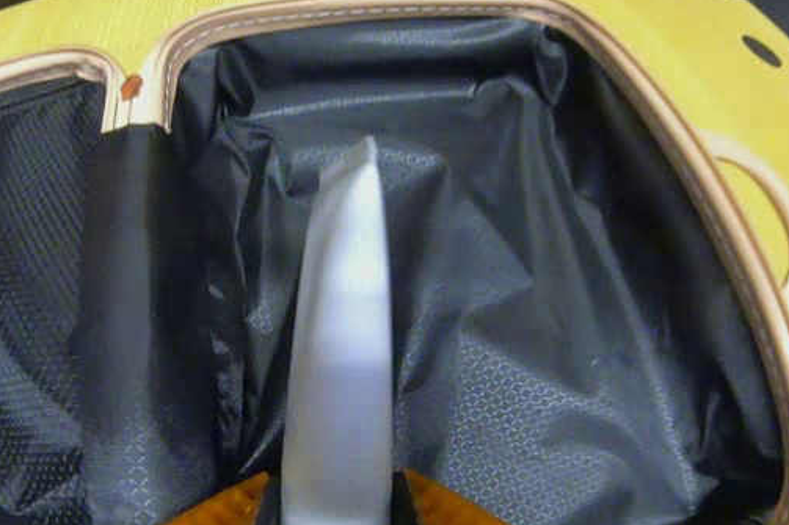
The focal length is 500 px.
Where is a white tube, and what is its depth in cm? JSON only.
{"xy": [341, 361], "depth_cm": 14.0}
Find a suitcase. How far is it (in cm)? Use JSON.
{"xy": [756, 331], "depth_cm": 14.0}
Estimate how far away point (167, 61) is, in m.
0.194
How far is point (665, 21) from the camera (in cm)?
33.9
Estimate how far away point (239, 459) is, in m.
0.164
